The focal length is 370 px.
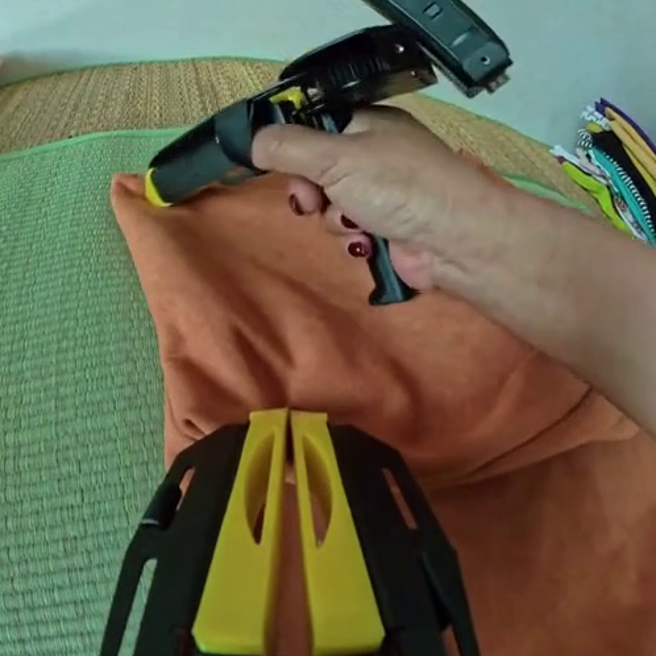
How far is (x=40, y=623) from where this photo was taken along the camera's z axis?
122 millimetres

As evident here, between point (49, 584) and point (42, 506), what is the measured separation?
0.048 meters

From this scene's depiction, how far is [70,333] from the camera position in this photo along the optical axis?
0.780 feet

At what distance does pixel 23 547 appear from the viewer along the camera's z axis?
0.476 feet

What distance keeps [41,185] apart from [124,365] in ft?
0.889

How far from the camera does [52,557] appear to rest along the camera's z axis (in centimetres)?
14.8

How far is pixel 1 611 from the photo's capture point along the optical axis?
11.6 cm

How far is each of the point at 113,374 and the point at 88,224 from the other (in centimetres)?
17.0

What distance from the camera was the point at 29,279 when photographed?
25.6 centimetres

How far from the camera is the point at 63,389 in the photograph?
0.698 feet

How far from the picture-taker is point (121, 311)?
0.261 m

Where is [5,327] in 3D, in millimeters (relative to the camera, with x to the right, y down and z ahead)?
(-246, -18, 225)

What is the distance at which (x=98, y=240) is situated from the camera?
297mm

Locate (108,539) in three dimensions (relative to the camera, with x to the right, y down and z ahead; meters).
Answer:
(-0.128, 0.116, 0.166)

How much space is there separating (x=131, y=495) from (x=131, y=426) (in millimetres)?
46

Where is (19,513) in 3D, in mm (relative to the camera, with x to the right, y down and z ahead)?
(-189, 100, 156)

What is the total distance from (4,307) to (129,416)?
15.6 cm
